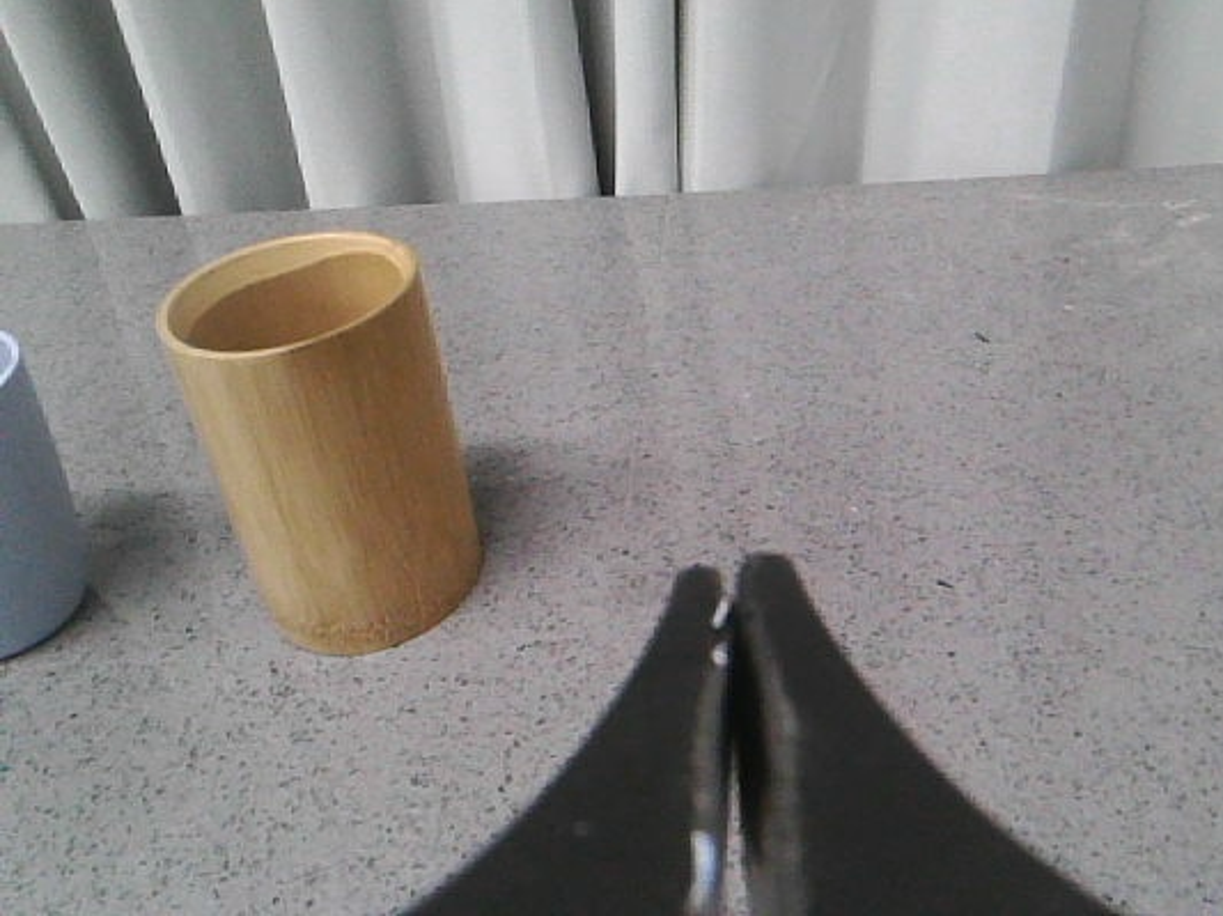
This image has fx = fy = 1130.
Measured end to end, the bamboo holder is approximately 14.8 cm.
The segment joining the cup located at (42, 547) and the bamboo holder located at (363, 469) has a length of 13.6 cm.
